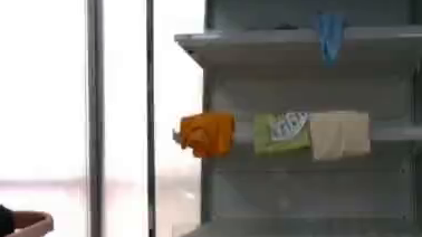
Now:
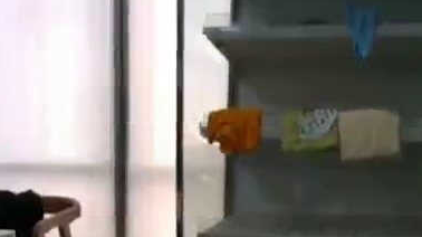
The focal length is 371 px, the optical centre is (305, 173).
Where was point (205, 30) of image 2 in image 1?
[177, 37]
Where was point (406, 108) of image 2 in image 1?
[379, 111]
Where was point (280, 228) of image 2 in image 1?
[256, 232]
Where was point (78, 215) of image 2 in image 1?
[51, 228]
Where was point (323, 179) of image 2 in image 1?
[299, 183]
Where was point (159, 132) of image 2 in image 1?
[134, 141]
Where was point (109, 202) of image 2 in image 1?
[85, 214]
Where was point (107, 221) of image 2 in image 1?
[82, 234]
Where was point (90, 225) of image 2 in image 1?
[64, 236]
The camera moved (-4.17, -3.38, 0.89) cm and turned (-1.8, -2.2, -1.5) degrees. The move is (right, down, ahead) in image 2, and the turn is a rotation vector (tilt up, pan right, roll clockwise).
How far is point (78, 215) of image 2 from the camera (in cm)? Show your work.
In image 1: (51, 228)
Lens distortion: small
Without the rotation = (51, 228) rotated by (1.8, 2.2, 1.5) degrees = (71, 209)
Parallax in x = 71 - 78 = -7 px, too small to triangulate
Estimated depth ≈ 173.4 cm
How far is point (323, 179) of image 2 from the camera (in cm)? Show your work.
In image 1: (299, 183)
Lens distortion: small
Without the rotation = (299, 183) rotated by (1.8, 2.2, 1.5) degrees = (313, 171)
Parallax in x = 313 - 323 = -10 px
Pixels from centre = 313 - 305 = 8 px
Depth = (focal length · move right - pixels from centre · move ahead) / parallax = (371 · (-4.17) - 8 · 0.89) / (-10) = (-1547.07 - 7.12) / (-10) = -1554.19 / (-10) = 155.4 cm
